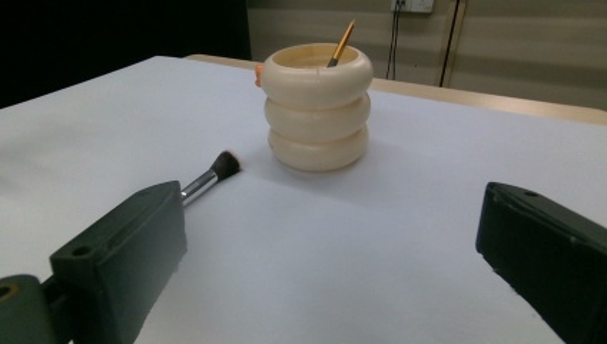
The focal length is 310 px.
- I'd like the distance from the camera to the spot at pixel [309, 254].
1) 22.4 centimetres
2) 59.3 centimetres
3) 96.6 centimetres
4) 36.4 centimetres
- 1) 22.4 centimetres
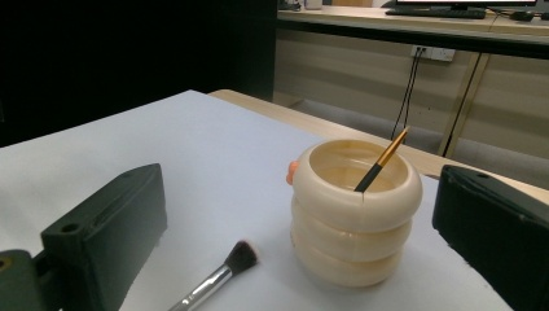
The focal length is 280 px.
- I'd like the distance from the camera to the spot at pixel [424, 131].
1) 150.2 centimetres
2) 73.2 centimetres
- 1) 150.2 centimetres
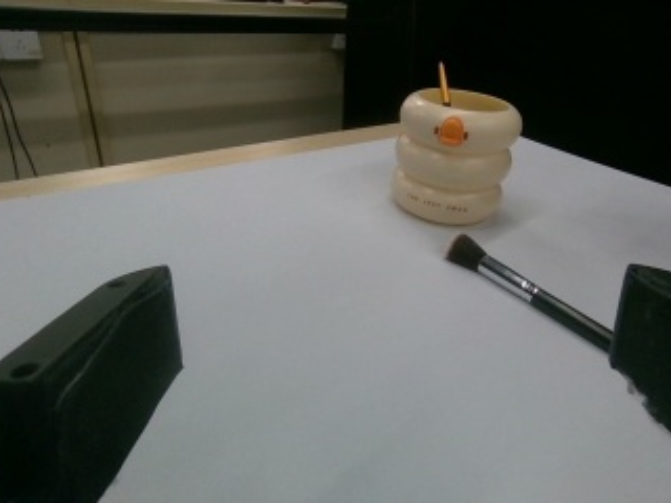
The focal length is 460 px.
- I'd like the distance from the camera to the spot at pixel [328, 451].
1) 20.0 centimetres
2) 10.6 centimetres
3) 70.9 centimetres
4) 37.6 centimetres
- 1) 20.0 centimetres
